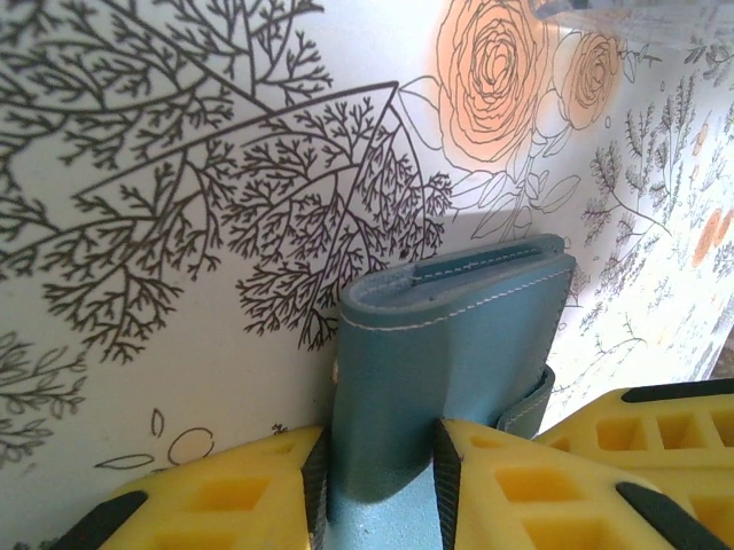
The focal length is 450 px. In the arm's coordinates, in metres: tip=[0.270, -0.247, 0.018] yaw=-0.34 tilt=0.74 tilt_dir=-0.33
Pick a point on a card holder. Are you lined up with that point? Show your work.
Card holder: pixel (459, 355)
Where the gripper would land if it went straight down: (379, 439)
Gap right in the image ≈ 0.012 m
Gap up in the image ≈ 0.021 m
Image right, in the arm's axes = (cos(yaw), sin(yaw)) = (cos(-0.34), sin(-0.34)) = (0.943, -0.333)
Image up, in the arm's axes = (-sin(yaw), cos(yaw)) = (0.333, 0.943)
Move = gap right × image right + gap up × image up = 0.012 × (0.943, -0.333) + 0.021 × (0.333, 0.943) = (0.018, 0.016) m
New position = tip + move = (0.270, -0.247) + (0.018, 0.016) = (0.288, -0.231) m
Length of the move = √(0.018² + 0.016²) = 0.024 m
Lined up (within 0.02 m)? 0.024 ≥ 0.02, so no
